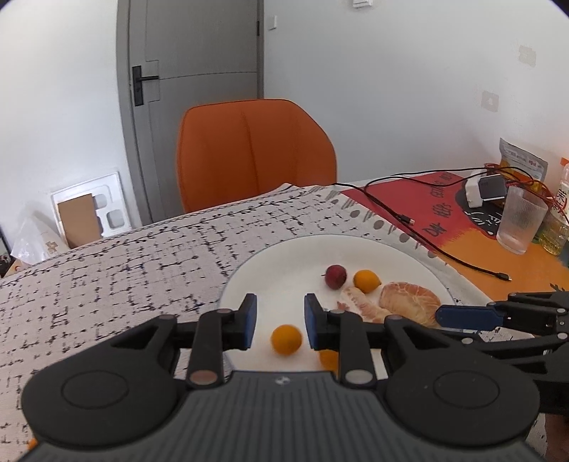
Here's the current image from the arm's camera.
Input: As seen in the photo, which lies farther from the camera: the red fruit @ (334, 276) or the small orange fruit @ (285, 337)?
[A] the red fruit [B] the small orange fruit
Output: A
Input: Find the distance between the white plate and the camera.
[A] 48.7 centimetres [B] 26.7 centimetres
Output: B
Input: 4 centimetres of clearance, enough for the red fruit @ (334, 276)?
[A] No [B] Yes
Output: B
